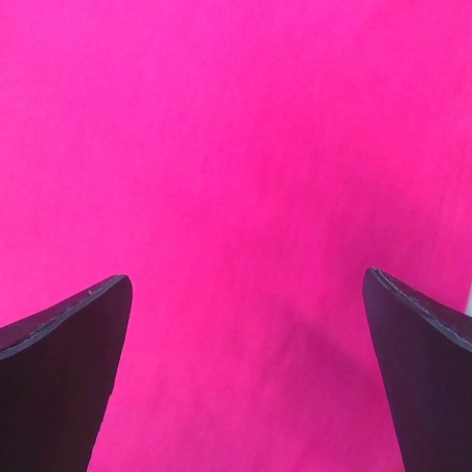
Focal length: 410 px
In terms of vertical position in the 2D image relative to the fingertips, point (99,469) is further down.
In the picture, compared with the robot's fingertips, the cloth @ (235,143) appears higher.
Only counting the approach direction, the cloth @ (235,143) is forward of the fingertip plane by 127 mm.
